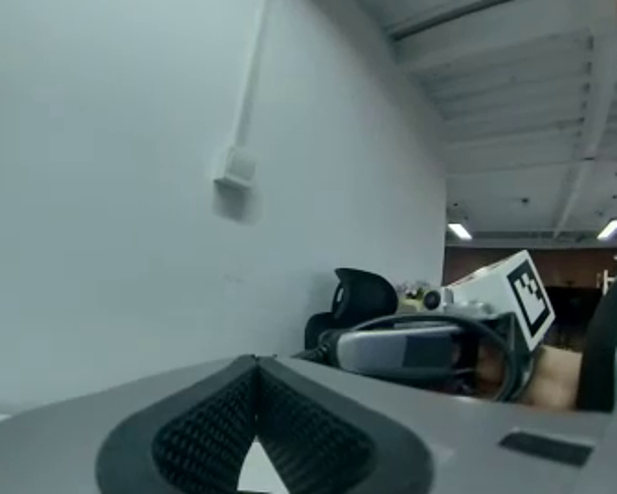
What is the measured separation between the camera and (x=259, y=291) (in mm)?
749

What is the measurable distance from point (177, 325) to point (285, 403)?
0.570 metres

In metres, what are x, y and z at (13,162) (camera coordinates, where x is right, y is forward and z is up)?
(-0.506, 0.303, 0.139)

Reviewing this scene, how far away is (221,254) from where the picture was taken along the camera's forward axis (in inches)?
25.64

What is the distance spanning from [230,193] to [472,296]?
0.578m

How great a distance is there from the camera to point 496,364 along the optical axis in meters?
0.184

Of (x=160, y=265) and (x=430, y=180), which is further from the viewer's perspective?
(x=430, y=180)

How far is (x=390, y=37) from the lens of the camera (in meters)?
1.480

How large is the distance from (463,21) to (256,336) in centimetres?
194.7

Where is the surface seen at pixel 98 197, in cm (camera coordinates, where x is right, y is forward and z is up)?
(-39.8, 42.8, 9.0)

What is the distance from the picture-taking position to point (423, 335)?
173mm

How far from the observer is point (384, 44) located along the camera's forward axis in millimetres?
1406

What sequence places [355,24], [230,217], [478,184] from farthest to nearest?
[478,184] > [355,24] > [230,217]

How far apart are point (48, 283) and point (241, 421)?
51.6 centimetres

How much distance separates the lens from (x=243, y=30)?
657mm

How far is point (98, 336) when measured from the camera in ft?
1.435

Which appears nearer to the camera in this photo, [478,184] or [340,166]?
[340,166]

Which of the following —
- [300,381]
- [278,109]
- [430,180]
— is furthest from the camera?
[430,180]

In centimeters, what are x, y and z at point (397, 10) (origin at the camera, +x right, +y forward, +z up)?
(57.7, 128.4, 134.3)

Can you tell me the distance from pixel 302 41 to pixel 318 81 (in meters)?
0.161

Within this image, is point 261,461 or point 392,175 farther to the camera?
point 392,175

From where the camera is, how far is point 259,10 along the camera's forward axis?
2.294 ft

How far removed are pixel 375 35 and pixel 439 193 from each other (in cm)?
120.6
